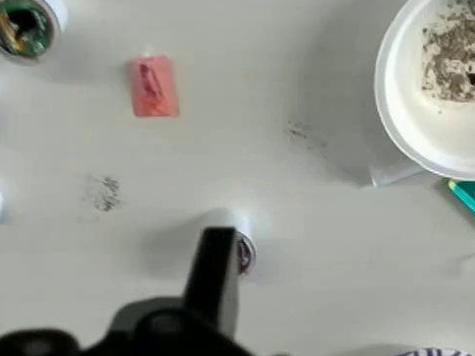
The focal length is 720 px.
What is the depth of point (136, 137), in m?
0.550
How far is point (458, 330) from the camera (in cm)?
63.8
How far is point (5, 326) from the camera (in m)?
0.624
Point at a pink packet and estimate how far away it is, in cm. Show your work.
Position in the image: (154, 98)
Opposite edges: (152, 56), (156, 116)
Apparent size = sqrt((156 - 152)^2 + (116 - 56)^2) = 60 px
Actual size ≈ 4.6 cm
Depth = focal length * actual size / apparent size = 720 * 4.6 / 60 = 55.2 cm
